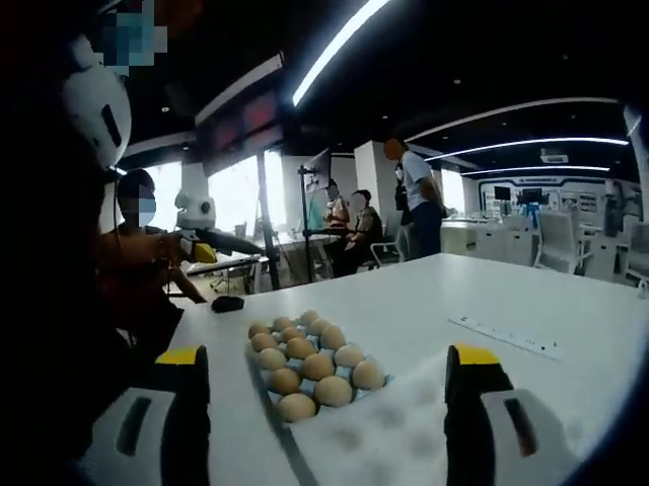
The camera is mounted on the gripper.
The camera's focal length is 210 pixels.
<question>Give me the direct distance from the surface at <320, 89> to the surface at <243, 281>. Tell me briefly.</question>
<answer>2.87 m or so.</answer>
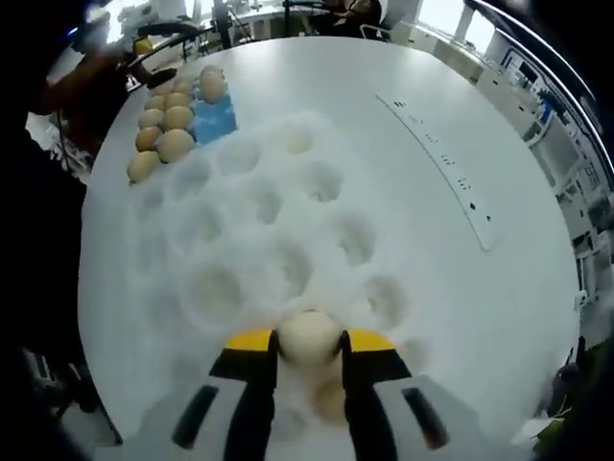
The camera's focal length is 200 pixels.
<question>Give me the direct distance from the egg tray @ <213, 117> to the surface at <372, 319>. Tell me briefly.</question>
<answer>0.27 m or so.</answer>
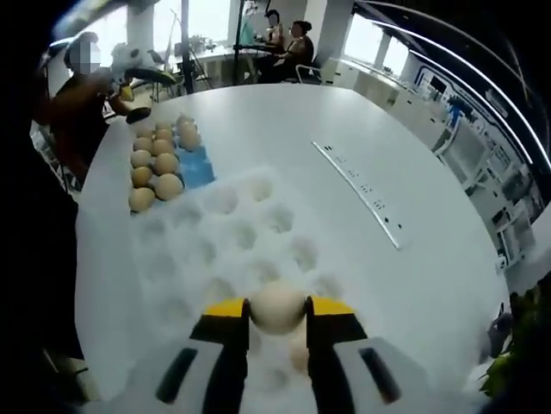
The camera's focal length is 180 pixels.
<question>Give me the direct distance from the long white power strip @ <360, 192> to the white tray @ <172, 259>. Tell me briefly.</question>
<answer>0.32 m or so.</answer>
